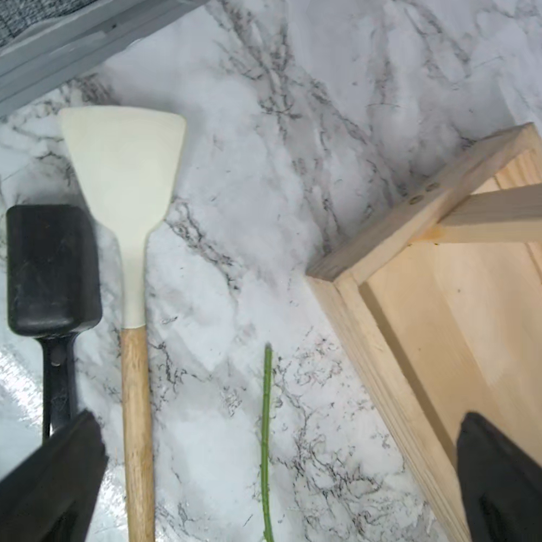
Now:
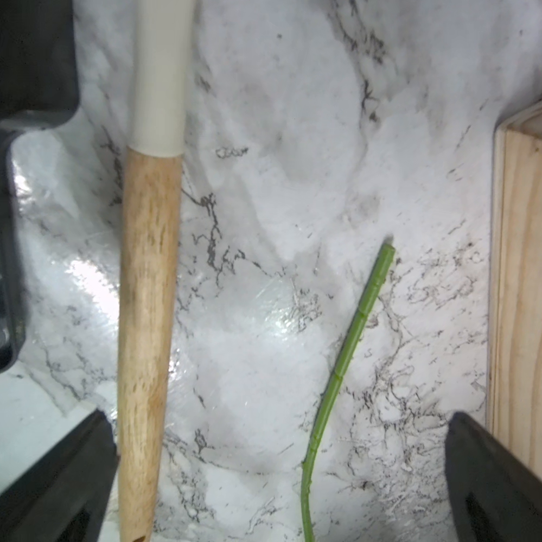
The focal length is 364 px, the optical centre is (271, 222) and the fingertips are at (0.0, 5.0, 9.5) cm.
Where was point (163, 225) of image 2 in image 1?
[139, 357]
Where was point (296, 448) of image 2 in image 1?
[256, 519]
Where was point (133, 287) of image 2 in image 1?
[127, 392]
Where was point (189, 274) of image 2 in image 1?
[158, 388]
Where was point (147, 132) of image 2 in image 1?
[128, 318]
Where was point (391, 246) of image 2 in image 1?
[270, 349]
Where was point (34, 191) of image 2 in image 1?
[83, 357]
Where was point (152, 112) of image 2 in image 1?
[130, 311]
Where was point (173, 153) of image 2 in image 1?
[140, 325]
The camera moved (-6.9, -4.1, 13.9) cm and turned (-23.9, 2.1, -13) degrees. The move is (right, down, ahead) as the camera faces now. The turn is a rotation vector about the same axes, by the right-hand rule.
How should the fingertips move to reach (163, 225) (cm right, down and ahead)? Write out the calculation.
In image 1: (139, 357)
Lens distortion: small, but non-square pixels can throw off triangulation
Estimated depth ≈ 10.4 cm
Right of the camera = (x − centre x) × depth / focal length = (163 − 271) × 10.4 / 364 = -3.1 cm
Down from the camera = (y − centre y) × depth / focal length = (225 − 222) × 10.4 / 364 = 0.1 cm
Offset = (right, down, depth) − fingertips = (-3.1, 0.1, 10.4) − (0.0, 5.0, 9.5) = (-3.1, -4.9, 0.9) cm
Between the fingers? no
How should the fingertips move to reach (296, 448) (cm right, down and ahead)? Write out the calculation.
In image 1: (256, 519)
Lens distortion: small
With the camera's turn undone = (256, 519) rotated by (23.9, -2.1, 13) degrees = (208, 314)
Disparity in y = 314 − 448 = -134 px
Pixels from centre = 314 − 222 = 92 px
Depth = (focal length × move down − pixels from centre × move ahead) / disparity = (364 × (-4.1) − 92 × 13.9) / (-134) = (-1492.4 − 1278.8) / (-134) = -2771.2 / (-134) = 20.7 cm
Right of the camera ≈ 1.4 cm
Down from the camera ≈ 12.0 cm
Offset = (right, down, depth) − fingertips = (1.4, 12.0, 20.7) − (0.0, 5.0, 9.5) = (1.4, 7.0, 11.2) cm
Between the fingers? no
